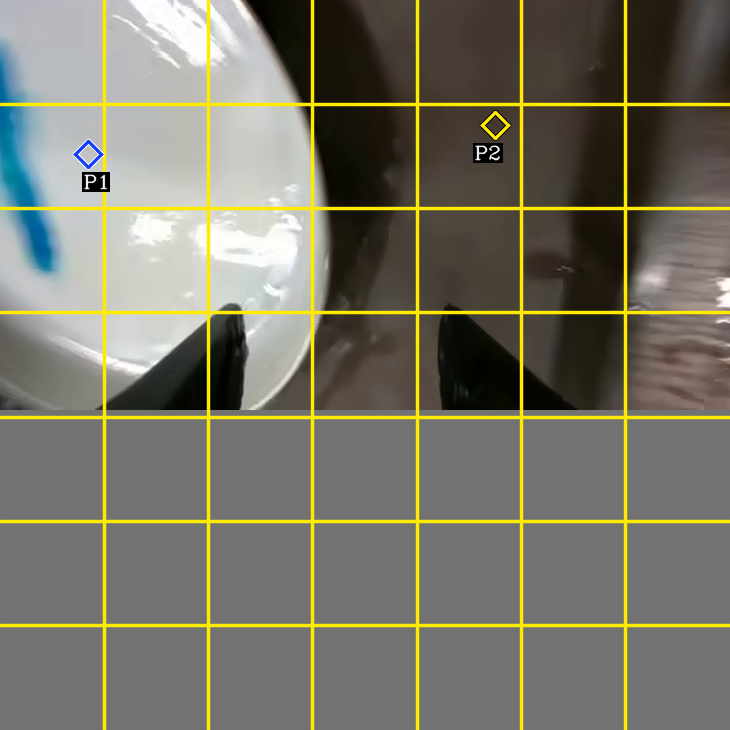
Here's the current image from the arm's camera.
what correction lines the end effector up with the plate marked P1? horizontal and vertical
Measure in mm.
Left: 75 millimeters; up: 20 millimeters
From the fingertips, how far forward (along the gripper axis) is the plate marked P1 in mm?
47 millimeters
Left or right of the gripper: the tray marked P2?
Right
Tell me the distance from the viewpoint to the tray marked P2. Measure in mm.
106 millimeters
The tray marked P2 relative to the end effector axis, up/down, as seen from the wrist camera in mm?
Up: 35 millimeters
